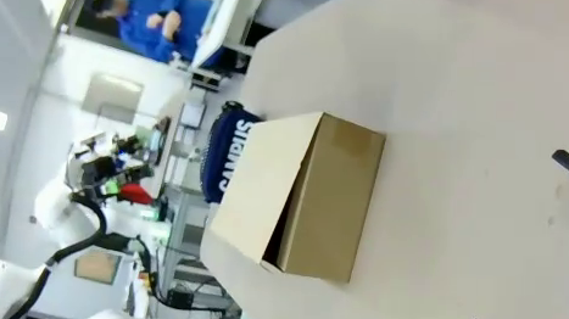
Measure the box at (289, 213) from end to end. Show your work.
Real span ≈ 18.2 cm
Edges: (276, 269), (315, 113)
Span in pixels = sqrt((315 - 276)^2 + (269 - 113)^2) = 161 px
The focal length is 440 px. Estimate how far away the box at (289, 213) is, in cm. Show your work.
Distance from the camera = focal length * real span / span in pixels = 440 * 18.2 / 161 = 49.7 cm
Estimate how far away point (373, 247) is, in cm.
49.5
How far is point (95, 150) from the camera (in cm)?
86.8
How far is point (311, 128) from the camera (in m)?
0.49
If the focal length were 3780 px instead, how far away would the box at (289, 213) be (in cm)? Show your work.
Distance from the camera = focal length * real span / span in pixels = 3780 * 18.2 / 161 = 427.3 cm
